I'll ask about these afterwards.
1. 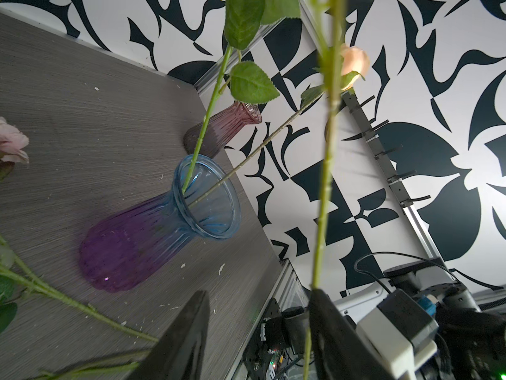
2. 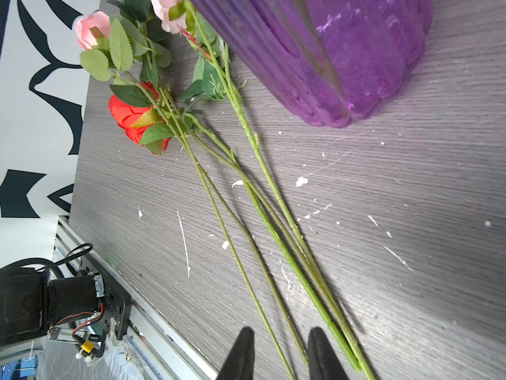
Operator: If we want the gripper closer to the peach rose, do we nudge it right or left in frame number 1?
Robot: Right
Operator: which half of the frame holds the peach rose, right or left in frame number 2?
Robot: Left
